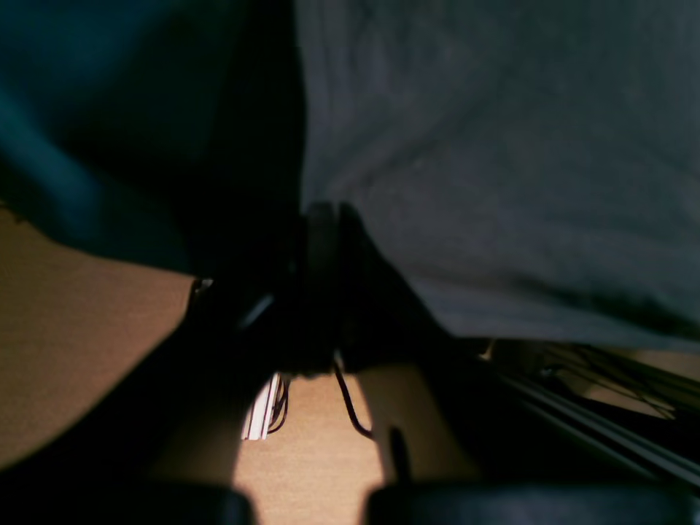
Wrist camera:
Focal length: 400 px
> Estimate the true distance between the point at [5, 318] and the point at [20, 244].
14.3 cm
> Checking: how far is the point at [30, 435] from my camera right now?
72.9 cm
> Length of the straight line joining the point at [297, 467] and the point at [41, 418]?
58.5 cm
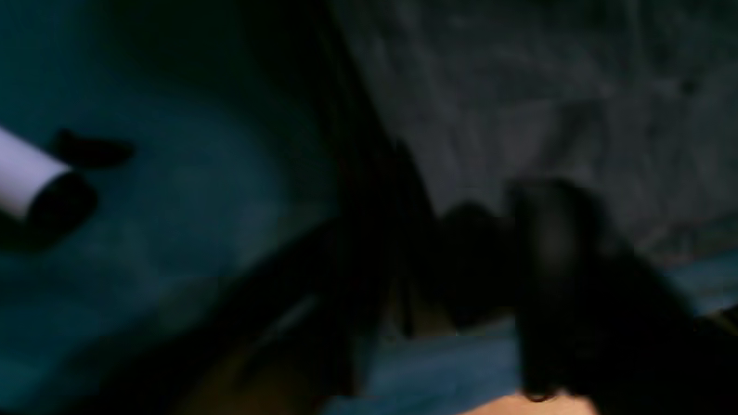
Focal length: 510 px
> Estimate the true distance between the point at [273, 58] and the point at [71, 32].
5.0 cm
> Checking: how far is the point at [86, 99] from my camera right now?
15.2 cm
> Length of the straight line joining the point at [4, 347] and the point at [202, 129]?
9.3 cm
